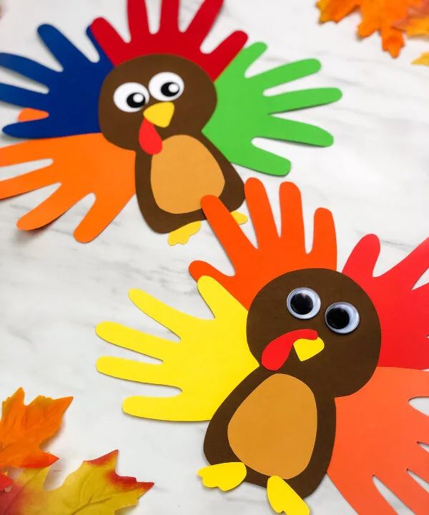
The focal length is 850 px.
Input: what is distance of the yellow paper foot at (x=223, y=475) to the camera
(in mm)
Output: 526 mm.
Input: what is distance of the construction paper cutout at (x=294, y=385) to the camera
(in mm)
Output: 545 mm.
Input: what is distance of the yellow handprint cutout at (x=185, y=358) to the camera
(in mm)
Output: 560 mm.
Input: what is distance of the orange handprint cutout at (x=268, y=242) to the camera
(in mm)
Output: 599 mm.
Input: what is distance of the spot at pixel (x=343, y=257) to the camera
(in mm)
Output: 595 mm.
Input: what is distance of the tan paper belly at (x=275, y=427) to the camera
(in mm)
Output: 532 mm.
